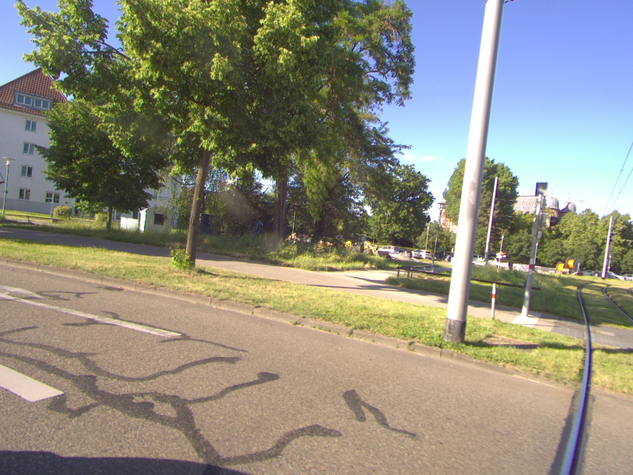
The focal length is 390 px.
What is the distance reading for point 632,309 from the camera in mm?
18231

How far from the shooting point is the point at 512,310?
41.8ft

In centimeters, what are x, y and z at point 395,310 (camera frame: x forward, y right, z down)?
(867, 177, 158)

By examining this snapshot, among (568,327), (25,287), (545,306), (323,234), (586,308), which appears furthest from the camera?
(323,234)

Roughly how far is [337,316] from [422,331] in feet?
5.16

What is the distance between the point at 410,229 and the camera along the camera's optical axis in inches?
2824

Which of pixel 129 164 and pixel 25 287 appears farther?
pixel 129 164

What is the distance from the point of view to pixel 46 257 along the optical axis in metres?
10.5

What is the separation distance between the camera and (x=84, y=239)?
1812 centimetres

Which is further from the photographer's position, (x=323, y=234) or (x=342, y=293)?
(x=323, y=234)

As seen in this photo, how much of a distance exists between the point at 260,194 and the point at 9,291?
23.4 m

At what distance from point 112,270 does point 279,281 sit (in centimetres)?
461

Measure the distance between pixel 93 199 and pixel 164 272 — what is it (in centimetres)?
1407

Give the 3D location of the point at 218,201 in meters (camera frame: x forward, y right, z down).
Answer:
(25.54, -6.34, -2.23)

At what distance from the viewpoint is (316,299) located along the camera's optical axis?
9.28 metres

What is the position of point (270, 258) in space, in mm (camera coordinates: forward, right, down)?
(17322, -2017, 897)

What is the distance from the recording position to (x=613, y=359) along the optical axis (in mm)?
7113

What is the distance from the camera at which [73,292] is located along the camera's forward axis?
7.37m

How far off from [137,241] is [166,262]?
7.12 metres

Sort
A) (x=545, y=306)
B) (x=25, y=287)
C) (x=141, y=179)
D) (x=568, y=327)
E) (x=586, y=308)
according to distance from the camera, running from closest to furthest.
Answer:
(x=25, y=287)
(x=568, y=327)
(x=545, y=306)
(x=586, y=308)
(x=141, y=179)

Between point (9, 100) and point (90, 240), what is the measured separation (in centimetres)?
4207

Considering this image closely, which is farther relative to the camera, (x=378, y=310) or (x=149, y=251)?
(x=149, y=251)

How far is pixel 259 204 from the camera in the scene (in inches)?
1162
